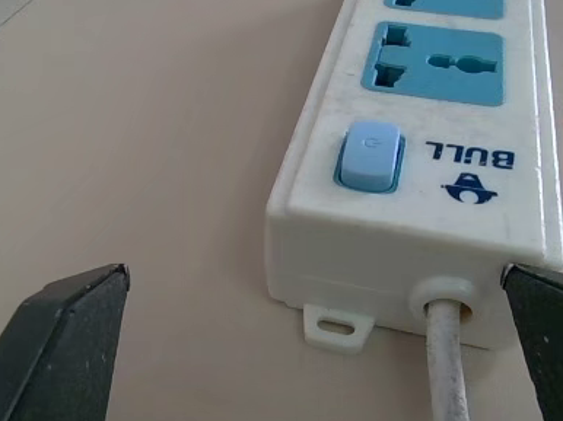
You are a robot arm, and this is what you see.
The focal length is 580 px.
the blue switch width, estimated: 1.2cm
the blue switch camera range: 11.8cm
